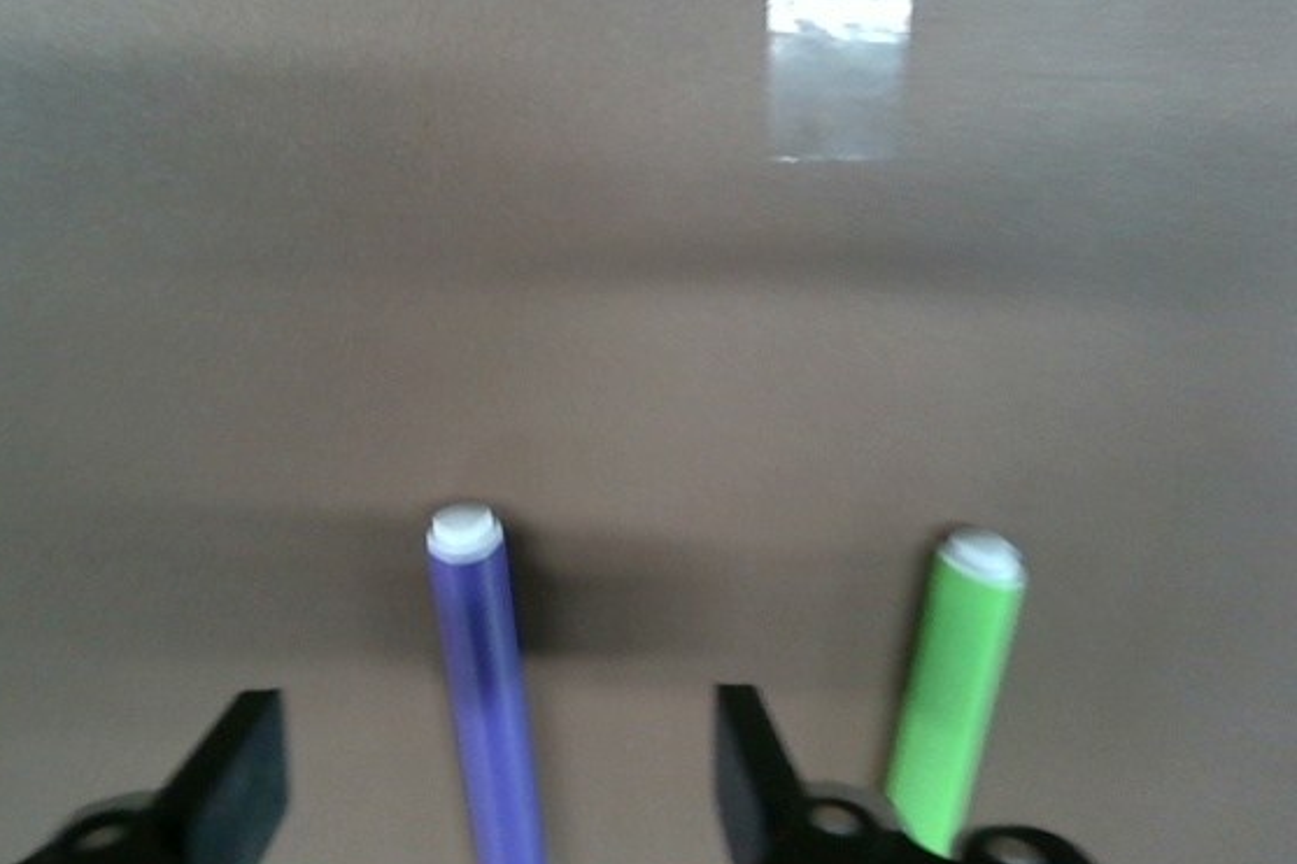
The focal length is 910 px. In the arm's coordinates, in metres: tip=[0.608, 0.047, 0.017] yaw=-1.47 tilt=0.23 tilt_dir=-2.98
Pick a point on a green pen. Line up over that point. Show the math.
Green pen: at (955, 695)
Where the gripper would land: (506, 654)
Offset right in the image: about 0.095 m
Offset up in the image: about -0.016 m
Image right, in the arm's axes = (cos(yaw), sin(yaw)) = (cos(-1.47), sin(-1.47)) = (0.101, -0.995)
Image up, in the arm's axes = (-sin(yaw), cos(yaw)) = (0.995, 0.101)
Move = offset right * image right + offset up * image up = 0.095 * (0.101, -0.995) + (-0.016) * (0.995, 0.101) = (-0.006, -0.096) m
Target = tip + move = (0.608, 0.047) + (-0.006, -0.096) = (0.602, -0.049) m
Length of the move = sqrt((-0.006)^2 + (-0.096)^2) = 0.096 m
Already lined up (within 0.02 m)? 0.096 >= 0.02, so no
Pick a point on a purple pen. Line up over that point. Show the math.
Purple pen: at (492, 704)
Where the gripper would land: (506, 654)
Offset right in the image: about -0.003 m
Offset up in the image: about -0.013 m
Image right, in the arm's axes = (cos(yaw), sin(yaw)) = (cos(-1.47), sin(-1.47)) = (0.101, -0.995)
Image up, in the arm's axes = (-sin(yaw), cos(yaw)) = (0.995, 0.101)
Move = offset right * image right + offset up * image up = -0.003 * (0.101, -0.995) + (-0.013) * (0.995, 0.101) = (-0.013, 0.002) m
Target = tip + move = (0.608, 0.047) + (-0.013, 0.002) = (0.595, 0.049) m
Length of the move = sqrt((-0.013)^2 + 0.002^2) = 0.013 m
Already lined up (within 0.02 m)? 0.013 < 0.02, so yes
